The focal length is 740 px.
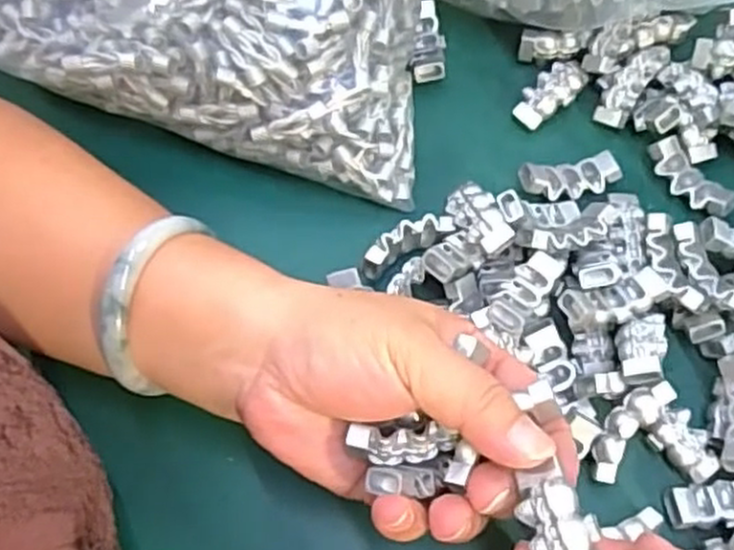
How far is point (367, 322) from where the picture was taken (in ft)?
0.79

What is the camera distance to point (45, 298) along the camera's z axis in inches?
10.66

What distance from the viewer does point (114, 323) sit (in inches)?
10.17

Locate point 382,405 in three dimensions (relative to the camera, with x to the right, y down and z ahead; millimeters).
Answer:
(5, 42, 238)

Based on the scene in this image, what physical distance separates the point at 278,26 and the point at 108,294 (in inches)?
5.32

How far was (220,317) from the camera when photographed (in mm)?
255

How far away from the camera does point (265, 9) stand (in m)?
0.31

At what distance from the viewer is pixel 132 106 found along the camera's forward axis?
13.49 inches

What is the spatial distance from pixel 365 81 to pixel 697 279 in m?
0.17

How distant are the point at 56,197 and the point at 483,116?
8.20 inches

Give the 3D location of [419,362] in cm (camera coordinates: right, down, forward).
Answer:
(1.6, 2.7, 23.0)

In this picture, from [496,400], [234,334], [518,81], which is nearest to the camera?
[496,400]

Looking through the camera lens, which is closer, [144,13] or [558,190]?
[144,13]

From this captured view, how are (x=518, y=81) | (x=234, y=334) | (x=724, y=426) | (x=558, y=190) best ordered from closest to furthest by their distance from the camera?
(x=234, y=334) < (x=724, y=426) < (x=558, y=190) < (x=518, y=81)

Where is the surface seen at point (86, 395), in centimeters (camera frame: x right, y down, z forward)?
(-11.5, 5.0, 31.0)

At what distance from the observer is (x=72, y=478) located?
22.8 centimetres

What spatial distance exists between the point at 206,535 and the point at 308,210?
0.15 meters

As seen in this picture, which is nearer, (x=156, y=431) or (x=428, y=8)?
(x=156, y=431)

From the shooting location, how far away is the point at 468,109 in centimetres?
38.4

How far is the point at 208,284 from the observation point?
0.858ft

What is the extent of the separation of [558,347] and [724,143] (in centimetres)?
14.6
